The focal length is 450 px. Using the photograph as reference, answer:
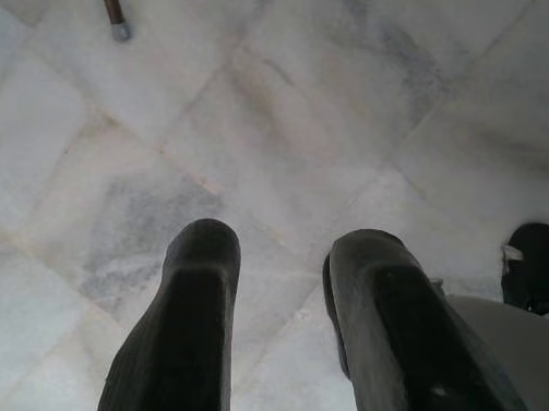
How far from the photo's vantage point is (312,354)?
0.642 metres

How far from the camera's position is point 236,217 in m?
0.653

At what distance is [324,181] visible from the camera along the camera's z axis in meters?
0.645

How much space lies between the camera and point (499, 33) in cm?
64.1

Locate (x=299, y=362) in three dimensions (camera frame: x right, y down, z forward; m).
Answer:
(0.035, 0.223, 0.643)

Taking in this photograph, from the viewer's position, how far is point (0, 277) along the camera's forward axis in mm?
677

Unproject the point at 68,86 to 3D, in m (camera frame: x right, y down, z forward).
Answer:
(-0.307, -0.177, 0.673)

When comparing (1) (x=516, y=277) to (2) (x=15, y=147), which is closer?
(1) (x=516, y=277)

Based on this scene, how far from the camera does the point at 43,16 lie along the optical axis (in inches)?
26.76

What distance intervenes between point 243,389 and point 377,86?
1.536 ft

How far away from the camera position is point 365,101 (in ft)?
2.118

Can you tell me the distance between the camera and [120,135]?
2.185 ft

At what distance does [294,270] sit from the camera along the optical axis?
0.645 m

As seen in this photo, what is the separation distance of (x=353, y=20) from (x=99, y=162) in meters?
0.416

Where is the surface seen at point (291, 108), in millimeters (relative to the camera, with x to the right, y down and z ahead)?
(24, -136, 651)

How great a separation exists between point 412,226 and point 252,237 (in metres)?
0.221

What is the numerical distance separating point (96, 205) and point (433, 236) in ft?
1.589

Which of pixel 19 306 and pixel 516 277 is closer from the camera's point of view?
pixel 516 277

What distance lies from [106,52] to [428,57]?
0.459m

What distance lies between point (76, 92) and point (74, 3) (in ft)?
0.430
